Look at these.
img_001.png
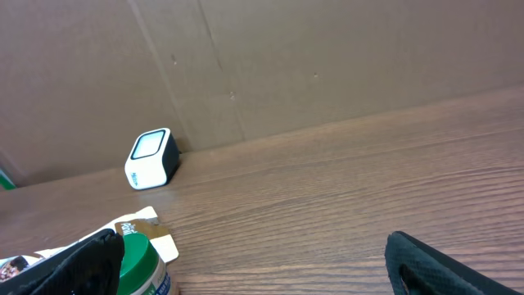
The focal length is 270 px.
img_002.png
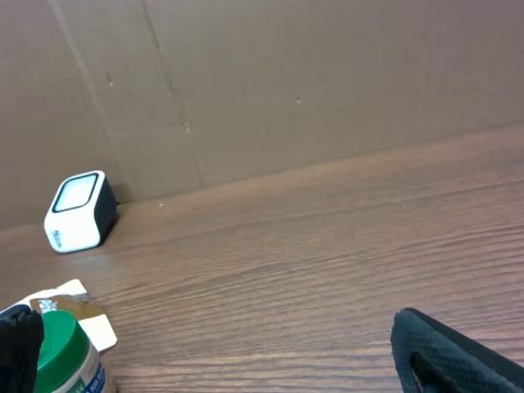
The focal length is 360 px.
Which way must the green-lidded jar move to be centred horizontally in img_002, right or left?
right
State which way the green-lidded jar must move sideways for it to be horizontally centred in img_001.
right
